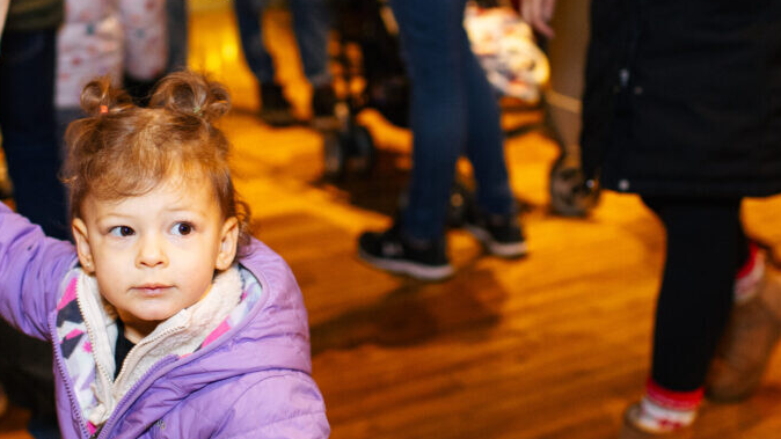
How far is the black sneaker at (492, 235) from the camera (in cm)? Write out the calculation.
Opposite edges: (464, 226), (527, 241)
Real size across the line of sight ≈ 15.9 cm
Apparent size = √((527 − 464)² + (241 − 226)²) = 65 px
Focal length ≈ 1160 px
Depth = focal length × real size ÷ apparent size = 1160 × 15.9 ÷ 65 = 283.8 cm
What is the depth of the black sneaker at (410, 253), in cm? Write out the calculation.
Opposite edges: (357, 238), (452, 268)
Real size across the line of sight ≈ 23.9 cm
Apparent size = √((452 − 357)² + (268 − 238)²) = 100 px
Depth = focal length × real size ÷ apparent size = 1160 × 23.9 ÷ 100 = 277.2 cm
